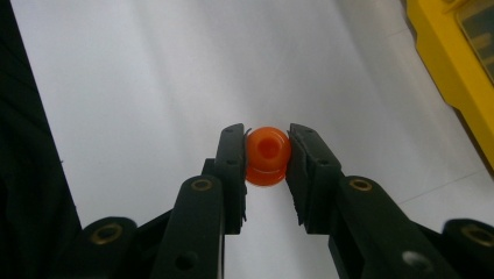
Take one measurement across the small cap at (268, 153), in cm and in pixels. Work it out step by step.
Actual size ≈ 2.4 cm
Edge pixels: (268, 127), (268, 185)
Apparent size = 185 - 127 = 58 px
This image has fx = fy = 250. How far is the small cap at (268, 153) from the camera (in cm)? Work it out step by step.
Distance = focal length · actual size / apparent size = 250 · 2.4 / 58 = 10.3 cm
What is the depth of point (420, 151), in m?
0.190
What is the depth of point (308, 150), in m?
0.086
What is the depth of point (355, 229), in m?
0.062
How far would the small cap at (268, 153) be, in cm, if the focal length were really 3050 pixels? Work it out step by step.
Distance = focal length · actual size / apparent size = 3050 · 2.4 / 58 = 126.2 cm
